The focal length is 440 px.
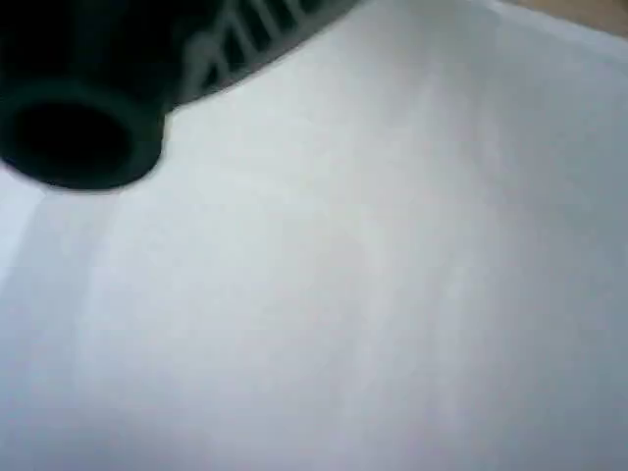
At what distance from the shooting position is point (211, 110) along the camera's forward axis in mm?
188

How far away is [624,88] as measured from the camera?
0.178 m

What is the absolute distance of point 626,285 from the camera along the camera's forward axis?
0.216 meters

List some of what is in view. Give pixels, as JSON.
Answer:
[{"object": "black sleeve", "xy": [79, 131]}]

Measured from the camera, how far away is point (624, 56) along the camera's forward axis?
173 mm

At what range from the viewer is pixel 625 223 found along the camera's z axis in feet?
0.666

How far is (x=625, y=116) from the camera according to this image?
0.183 metres
